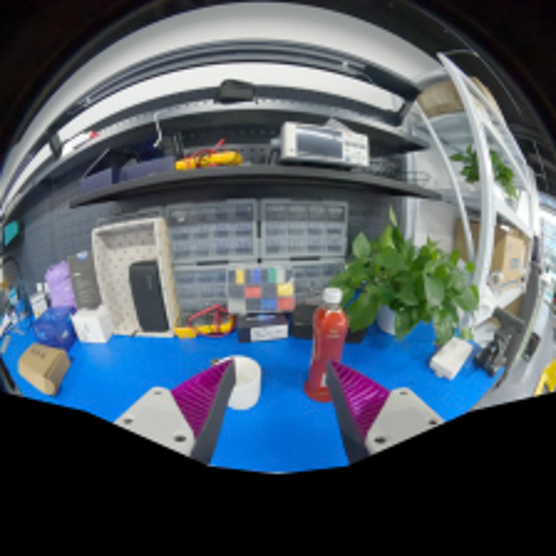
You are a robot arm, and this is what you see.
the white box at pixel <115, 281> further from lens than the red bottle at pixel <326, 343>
Yep.
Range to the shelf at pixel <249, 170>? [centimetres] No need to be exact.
44 centimetres.
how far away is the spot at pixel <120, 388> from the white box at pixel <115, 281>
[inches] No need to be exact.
15 inches.
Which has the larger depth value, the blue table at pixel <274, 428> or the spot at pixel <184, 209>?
The spot at pixel <184, 209>.
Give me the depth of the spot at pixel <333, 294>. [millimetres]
339 millimetres.
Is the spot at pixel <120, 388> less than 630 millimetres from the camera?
Yep.
